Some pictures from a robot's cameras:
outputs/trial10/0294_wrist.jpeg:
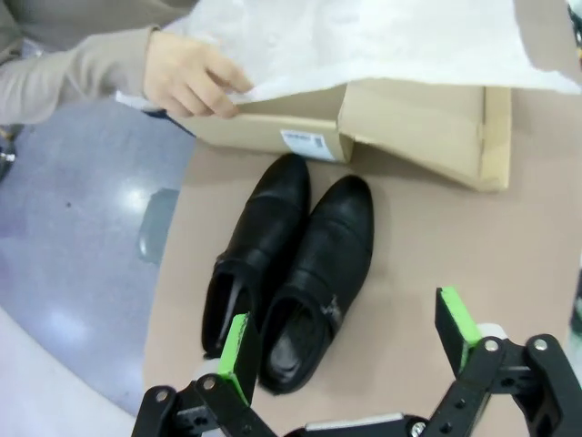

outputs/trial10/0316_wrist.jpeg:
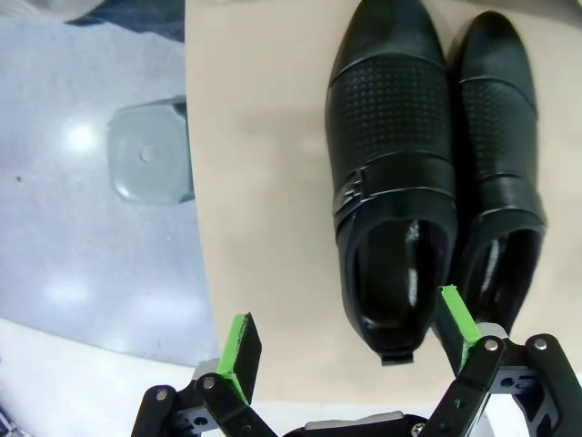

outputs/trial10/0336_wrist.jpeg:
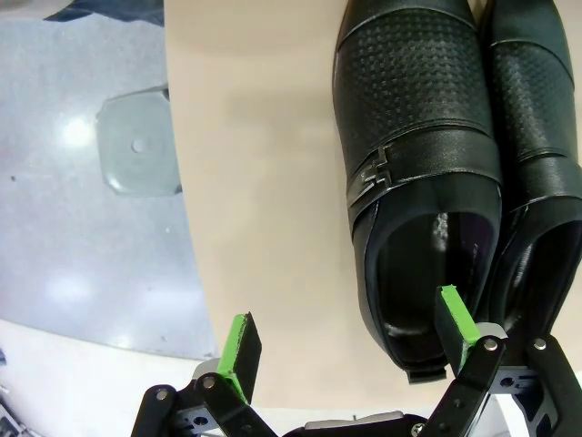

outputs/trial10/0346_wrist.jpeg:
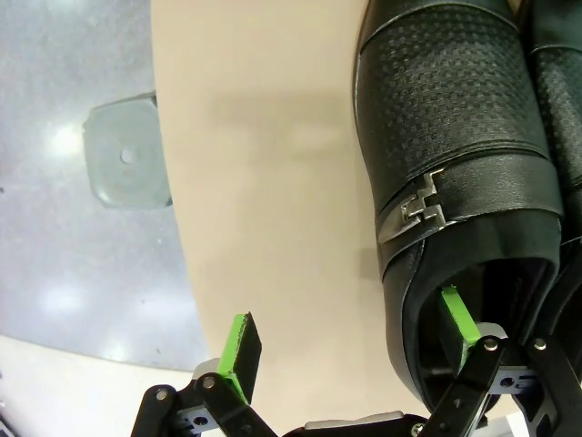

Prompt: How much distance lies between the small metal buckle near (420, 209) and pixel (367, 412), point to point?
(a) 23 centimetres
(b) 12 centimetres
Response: a

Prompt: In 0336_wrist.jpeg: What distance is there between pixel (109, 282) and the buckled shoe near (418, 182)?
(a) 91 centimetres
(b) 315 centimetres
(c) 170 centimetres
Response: c

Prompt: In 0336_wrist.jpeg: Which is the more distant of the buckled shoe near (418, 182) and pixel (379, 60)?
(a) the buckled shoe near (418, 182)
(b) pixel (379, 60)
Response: b

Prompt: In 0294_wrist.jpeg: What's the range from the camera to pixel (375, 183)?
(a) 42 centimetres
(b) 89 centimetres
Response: a

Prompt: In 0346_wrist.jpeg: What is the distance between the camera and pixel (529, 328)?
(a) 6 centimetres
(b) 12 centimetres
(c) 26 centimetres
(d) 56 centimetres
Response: b

